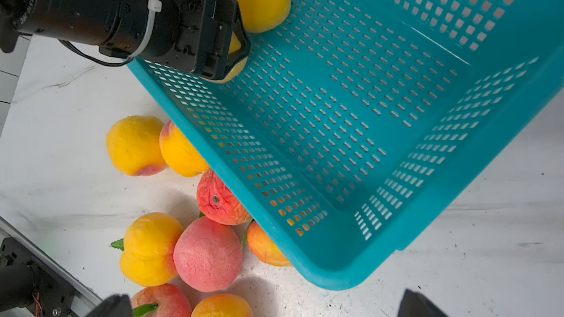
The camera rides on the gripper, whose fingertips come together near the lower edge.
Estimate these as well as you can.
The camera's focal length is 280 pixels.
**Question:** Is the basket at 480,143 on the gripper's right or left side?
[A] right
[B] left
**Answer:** [A]

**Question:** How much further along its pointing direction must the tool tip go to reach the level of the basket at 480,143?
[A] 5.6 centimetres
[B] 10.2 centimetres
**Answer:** [B]

